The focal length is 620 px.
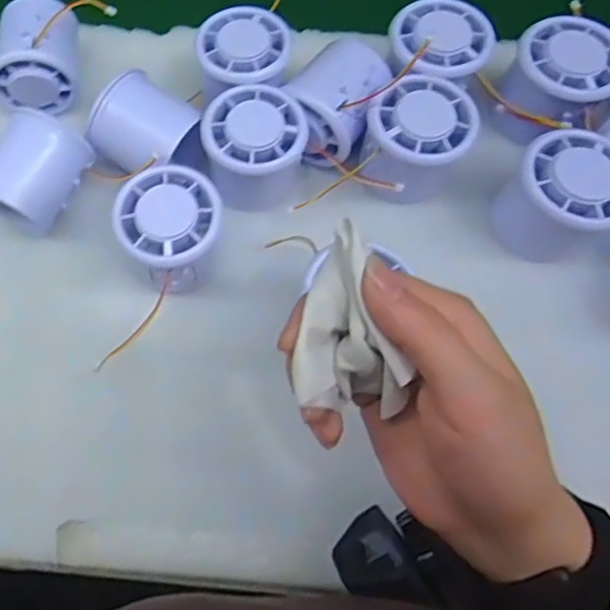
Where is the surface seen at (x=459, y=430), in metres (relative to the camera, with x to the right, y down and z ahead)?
(0.044, 0.036, 0.206)

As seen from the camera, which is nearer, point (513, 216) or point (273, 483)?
point (273, 483)

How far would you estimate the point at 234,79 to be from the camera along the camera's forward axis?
0.34 meters

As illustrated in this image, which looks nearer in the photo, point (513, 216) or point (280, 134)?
point (280, 134)

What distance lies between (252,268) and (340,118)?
99mm

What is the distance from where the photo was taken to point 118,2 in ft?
3.16

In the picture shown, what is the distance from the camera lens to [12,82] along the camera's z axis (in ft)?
1.11

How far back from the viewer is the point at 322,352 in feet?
0.71

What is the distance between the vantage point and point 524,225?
38.3 cm

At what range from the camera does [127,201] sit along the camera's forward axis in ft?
1.00

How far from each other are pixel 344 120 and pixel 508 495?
0.21m

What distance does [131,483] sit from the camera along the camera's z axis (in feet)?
1.05

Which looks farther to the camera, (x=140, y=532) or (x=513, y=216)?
(x=513, y=216)

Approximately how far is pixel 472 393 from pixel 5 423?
0.793ft

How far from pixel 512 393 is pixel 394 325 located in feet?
0.14

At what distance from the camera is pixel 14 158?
30.7cm

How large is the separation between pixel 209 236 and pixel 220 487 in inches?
4.96

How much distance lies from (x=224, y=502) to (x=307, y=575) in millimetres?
49

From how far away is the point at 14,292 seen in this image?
0.34 metres

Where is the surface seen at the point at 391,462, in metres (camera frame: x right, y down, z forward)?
(0.030, 0.057, 0.253)

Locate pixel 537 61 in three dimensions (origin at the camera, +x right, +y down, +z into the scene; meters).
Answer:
(0.127, -0.137, 0.357)
